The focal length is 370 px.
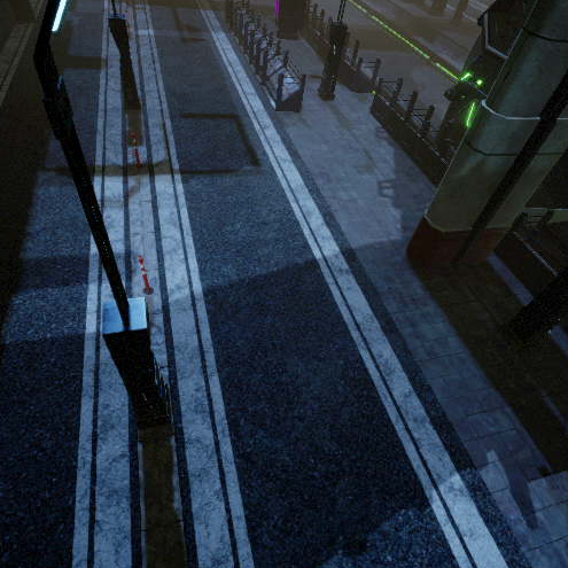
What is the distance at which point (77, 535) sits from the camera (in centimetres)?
461

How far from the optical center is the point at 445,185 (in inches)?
312

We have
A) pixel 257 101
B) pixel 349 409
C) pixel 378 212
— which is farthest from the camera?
pixel 257 101

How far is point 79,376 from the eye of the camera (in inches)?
242

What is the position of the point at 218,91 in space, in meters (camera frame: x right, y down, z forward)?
(-2.55, -7.43, 15.01)

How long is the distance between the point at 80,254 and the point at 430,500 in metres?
8.27

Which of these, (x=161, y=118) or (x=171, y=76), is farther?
(x=171, y=76)

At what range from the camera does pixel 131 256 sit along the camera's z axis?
822cm

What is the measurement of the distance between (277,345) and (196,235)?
3627mm

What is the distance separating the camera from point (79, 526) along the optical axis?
4.68 metres

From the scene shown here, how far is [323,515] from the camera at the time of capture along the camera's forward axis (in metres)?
5.12

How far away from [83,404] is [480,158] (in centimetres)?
831

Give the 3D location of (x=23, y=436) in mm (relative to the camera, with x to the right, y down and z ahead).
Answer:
(-3935, 2323, 5377)

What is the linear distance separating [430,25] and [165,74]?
21.6 metres

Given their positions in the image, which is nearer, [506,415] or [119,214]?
[506,415]

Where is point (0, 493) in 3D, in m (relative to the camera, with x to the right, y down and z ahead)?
(-3.90, 2.90, 4.83)

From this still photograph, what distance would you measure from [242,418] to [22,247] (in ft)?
20.2

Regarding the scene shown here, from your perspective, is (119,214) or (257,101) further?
(257,101)

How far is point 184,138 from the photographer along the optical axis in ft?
39.9

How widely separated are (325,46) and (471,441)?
19.1m

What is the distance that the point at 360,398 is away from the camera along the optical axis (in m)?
6.52

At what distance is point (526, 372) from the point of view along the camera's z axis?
741cm

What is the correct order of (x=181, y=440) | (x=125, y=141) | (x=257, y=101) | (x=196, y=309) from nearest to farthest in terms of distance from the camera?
(x=181, y=440), (x=196, y=309), (x=125, y=141), (x=257, y=101)
